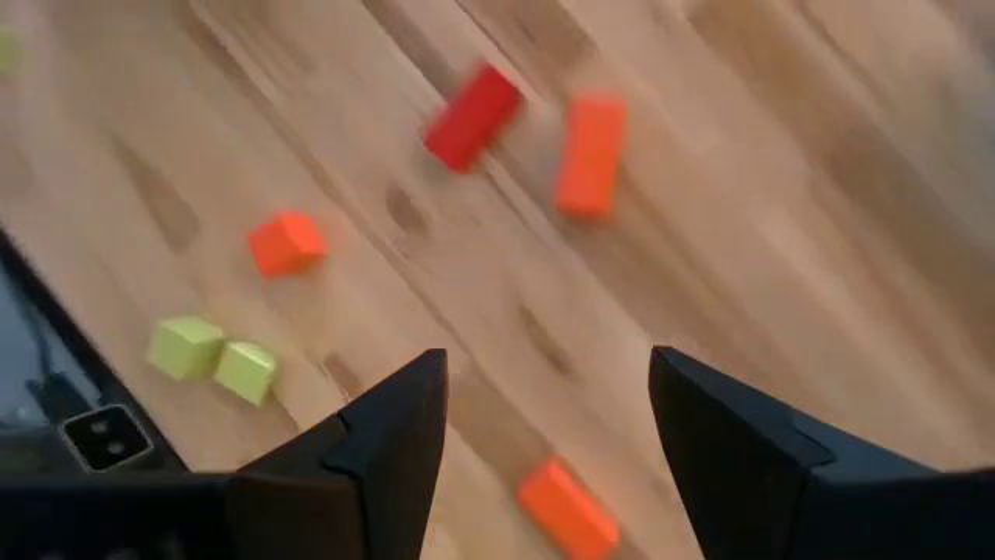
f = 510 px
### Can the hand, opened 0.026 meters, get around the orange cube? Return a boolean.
false

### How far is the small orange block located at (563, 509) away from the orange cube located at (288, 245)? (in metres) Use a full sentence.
The small orange block and the orange cube sit about 0.233 meters from each other.

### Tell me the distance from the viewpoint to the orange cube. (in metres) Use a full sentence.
The scene depth at the orange cube is 0.309 meters.

